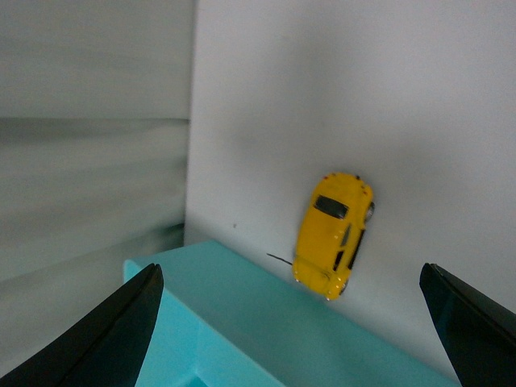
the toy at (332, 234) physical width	4.9 cm
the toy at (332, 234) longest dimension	10.3 cm
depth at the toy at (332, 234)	23.7 cm
